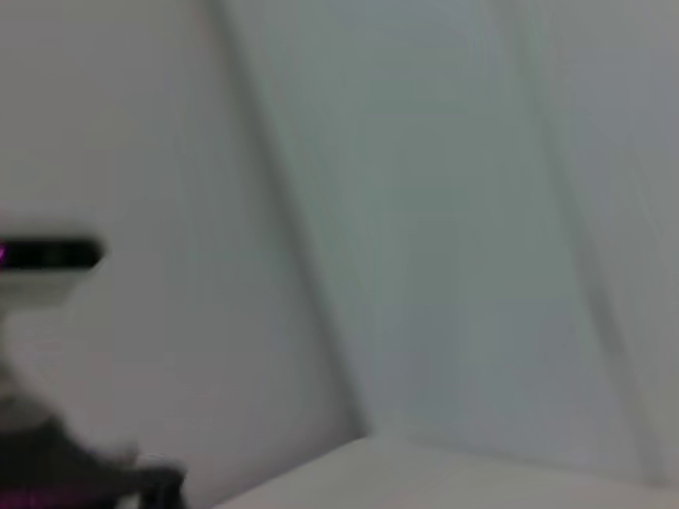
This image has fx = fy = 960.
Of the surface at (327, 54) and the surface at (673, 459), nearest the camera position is the surface at (673, 459).
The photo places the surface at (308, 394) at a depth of 42.8 inches.
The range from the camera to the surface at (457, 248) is 34.3 inches.
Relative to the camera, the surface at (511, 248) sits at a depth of 32.2 inches.
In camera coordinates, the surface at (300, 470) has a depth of 40.4 inches.
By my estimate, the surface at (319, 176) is 39.6 inches from the camera.
